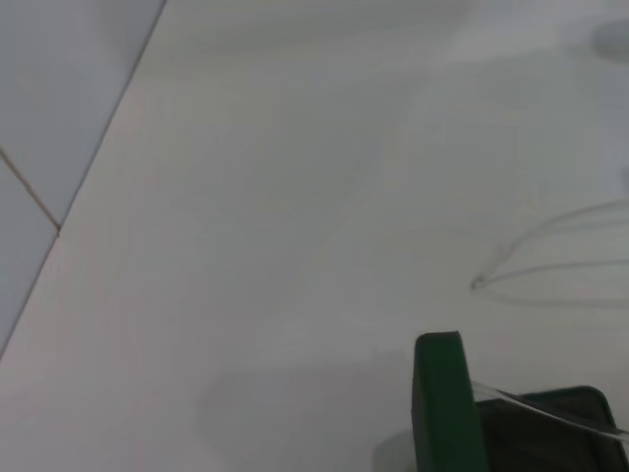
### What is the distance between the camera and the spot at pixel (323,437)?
11.3 inches

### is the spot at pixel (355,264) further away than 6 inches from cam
yes

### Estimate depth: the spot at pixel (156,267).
15.3 inches

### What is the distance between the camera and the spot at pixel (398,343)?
12.3 inches

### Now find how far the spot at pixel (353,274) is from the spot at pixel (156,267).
5.2 inches

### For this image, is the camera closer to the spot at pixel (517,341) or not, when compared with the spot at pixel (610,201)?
yes

